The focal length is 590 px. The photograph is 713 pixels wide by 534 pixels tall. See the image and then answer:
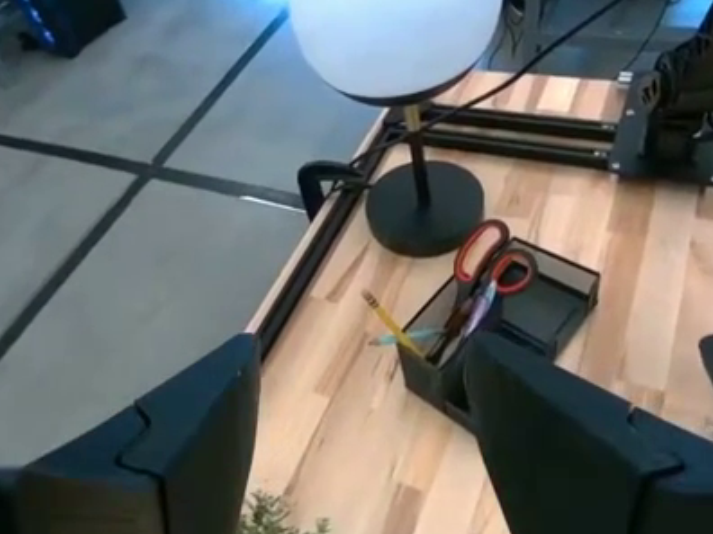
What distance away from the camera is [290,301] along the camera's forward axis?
725 millimetres

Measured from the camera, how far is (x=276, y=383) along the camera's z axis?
0.66 metres

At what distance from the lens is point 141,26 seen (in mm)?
3147

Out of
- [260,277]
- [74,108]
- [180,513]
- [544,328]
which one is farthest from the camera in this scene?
[74,108]

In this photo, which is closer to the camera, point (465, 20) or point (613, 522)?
point (613, 522)

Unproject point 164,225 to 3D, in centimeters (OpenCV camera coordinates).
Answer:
(-70.8, -15.3, 210.0)

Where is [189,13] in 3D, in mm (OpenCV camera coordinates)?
(-923, -1405, 3138)

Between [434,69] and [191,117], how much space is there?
2.19 metres

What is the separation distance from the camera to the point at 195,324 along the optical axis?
5.906ft

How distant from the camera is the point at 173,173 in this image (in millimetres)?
2282

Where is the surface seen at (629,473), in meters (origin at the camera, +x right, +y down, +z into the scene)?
(0.028, 0.021, 0.062)

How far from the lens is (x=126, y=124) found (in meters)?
2.56

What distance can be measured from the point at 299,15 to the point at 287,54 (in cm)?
231.9

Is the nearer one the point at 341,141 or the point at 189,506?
the point at 189,506

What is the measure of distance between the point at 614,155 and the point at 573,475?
30.46 inches

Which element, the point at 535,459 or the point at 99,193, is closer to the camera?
the point at 535,459

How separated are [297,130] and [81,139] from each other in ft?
3.40

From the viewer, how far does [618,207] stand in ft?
2.44

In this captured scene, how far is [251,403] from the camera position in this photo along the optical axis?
0.316 feet

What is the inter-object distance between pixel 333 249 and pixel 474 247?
0.27 m

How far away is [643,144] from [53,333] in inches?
71.11

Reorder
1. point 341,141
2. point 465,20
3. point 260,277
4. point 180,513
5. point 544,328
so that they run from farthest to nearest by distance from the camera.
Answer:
point 341,141 → point 260,277 → point 544,328 → point 465,20 → point 180,513

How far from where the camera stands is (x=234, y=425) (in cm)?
8.4
